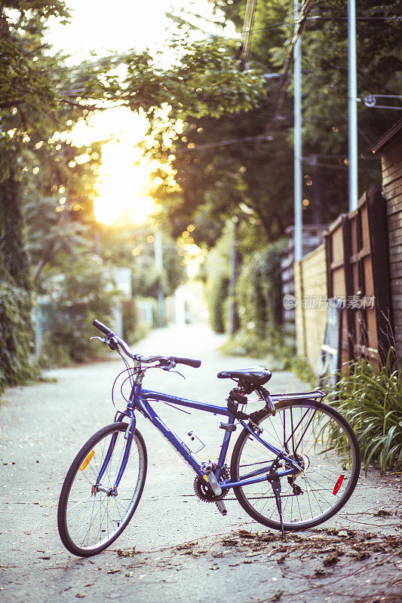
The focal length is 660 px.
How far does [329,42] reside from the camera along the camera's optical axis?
11406 millimetres

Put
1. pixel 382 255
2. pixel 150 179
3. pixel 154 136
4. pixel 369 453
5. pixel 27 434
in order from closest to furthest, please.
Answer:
pixel 369 453 < pixel 382 255 < pixel 27 434 < pixel 154 136 < pixel 150 179

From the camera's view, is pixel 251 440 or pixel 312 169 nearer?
pixel 251 440

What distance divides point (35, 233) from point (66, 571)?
19.7 metres

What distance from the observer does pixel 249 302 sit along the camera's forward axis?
18094 millimetres

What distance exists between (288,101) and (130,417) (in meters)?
15.1

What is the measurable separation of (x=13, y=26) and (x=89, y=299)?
11578 mm

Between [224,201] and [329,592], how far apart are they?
18.4 metres

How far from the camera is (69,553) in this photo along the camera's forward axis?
3.79 metres

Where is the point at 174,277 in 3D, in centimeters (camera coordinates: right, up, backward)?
(-252, 227, -6281)

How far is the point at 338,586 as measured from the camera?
308 cm

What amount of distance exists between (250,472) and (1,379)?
8.13 meters

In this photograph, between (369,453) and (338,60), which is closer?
(369,453)

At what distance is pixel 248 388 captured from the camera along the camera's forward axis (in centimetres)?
391

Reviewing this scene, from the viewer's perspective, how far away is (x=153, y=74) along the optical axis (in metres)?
7.84

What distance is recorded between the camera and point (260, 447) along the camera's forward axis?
13.2 feet

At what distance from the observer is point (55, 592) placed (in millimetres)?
3217

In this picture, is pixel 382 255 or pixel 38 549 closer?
pixel 38 549

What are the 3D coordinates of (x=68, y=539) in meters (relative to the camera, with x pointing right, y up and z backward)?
(-0.71, -1.28, -3.53)

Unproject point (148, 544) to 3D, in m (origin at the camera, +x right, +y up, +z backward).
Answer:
(-0.31, -1.43, -3.86)

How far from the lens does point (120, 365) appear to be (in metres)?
17.4

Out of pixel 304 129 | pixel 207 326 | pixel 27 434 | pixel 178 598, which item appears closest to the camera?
pixel 178 598

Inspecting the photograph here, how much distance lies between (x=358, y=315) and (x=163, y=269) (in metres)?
49.5
